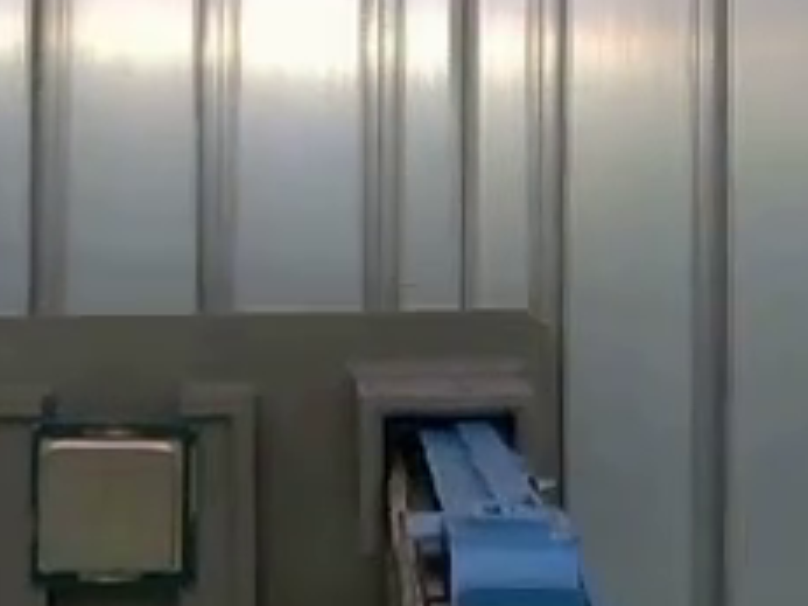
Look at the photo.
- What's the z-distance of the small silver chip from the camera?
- 12.2 inches
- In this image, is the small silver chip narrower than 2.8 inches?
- yes
